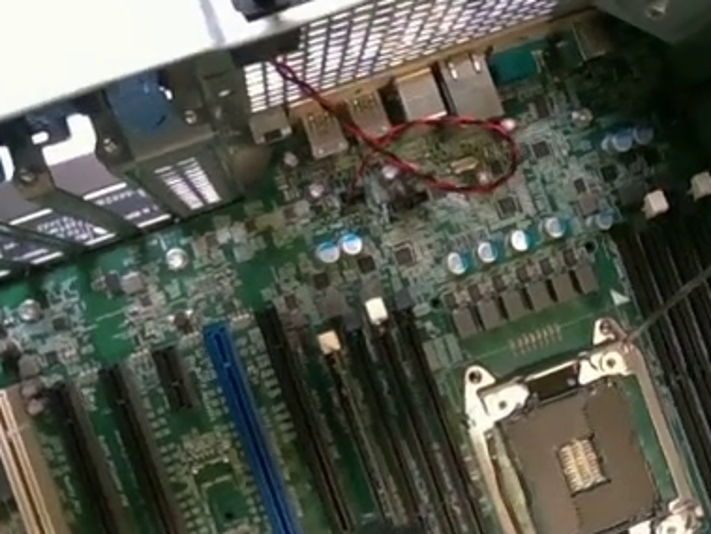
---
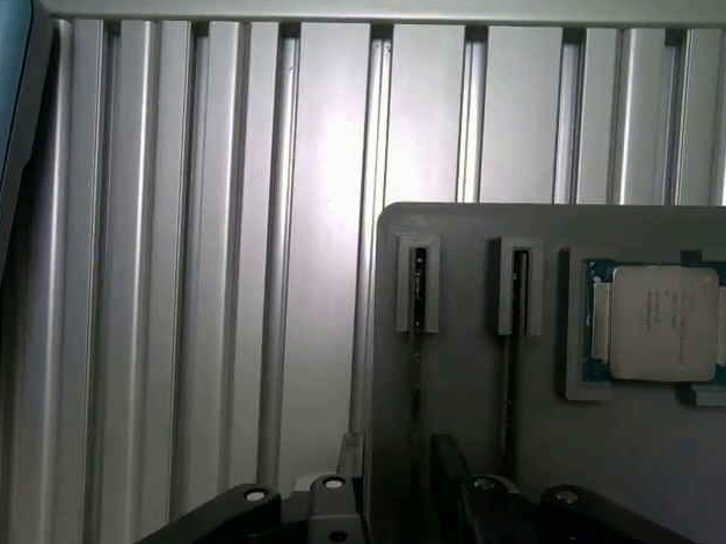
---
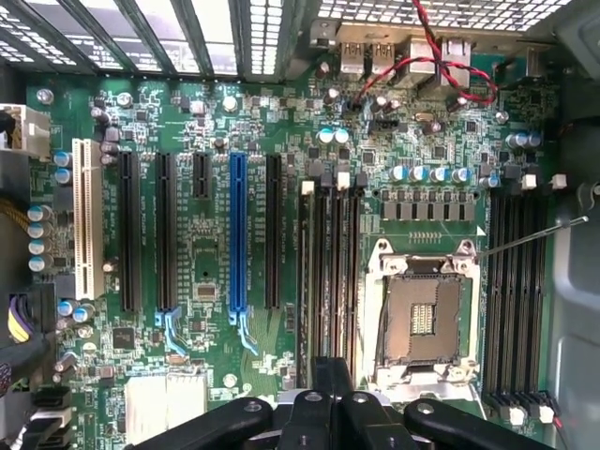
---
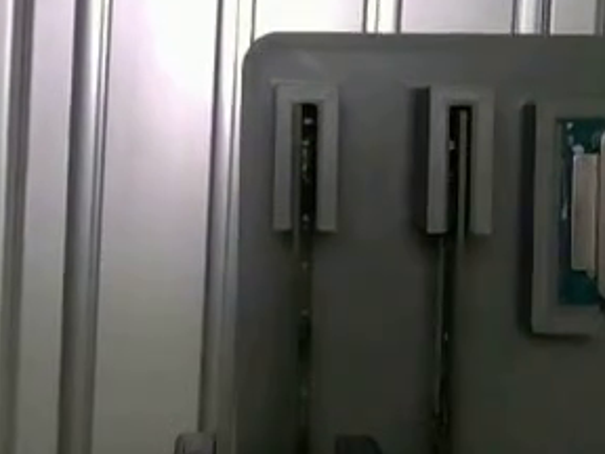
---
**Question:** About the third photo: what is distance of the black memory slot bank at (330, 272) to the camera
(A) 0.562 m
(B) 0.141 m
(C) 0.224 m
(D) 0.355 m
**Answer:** (C) 0.224 m

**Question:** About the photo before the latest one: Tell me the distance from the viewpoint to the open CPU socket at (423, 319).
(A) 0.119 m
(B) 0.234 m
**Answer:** (B) 0.234 m

